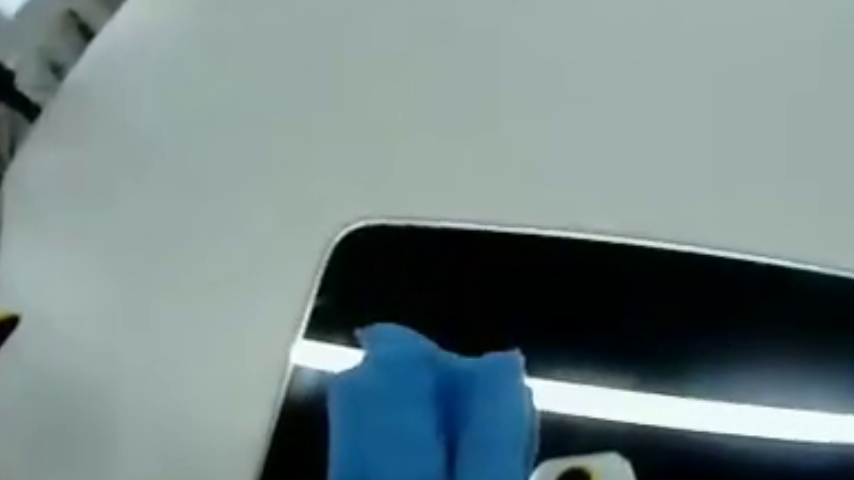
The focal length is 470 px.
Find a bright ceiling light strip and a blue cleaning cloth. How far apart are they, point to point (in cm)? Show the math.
Bright ceiling light strip: at (569, 399), depth: about 12.9 cm
Blue cleaning cloth: at (430, 425), depth: about 11.4 cm
Difference in the image plane: about 4.3 cm
Depth difference = 12.9 - 11.4 = 1.5 cm
Total distance = sqrt(difference in the image plane^2 + depth difference^2) = sqrt(4.3^2 + 1.5^2) = 4.6 cm
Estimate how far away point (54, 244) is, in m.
0.31
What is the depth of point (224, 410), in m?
0.18
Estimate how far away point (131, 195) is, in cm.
27.5
